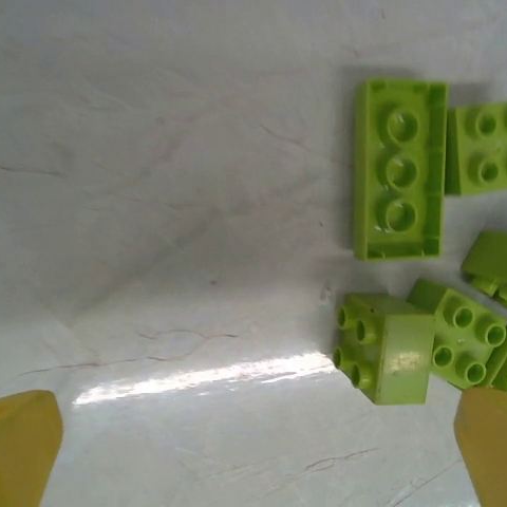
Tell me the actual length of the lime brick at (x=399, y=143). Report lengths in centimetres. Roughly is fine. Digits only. 6
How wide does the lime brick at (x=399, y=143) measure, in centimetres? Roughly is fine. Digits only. 3
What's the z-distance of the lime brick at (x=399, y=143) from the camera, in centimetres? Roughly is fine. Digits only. 15
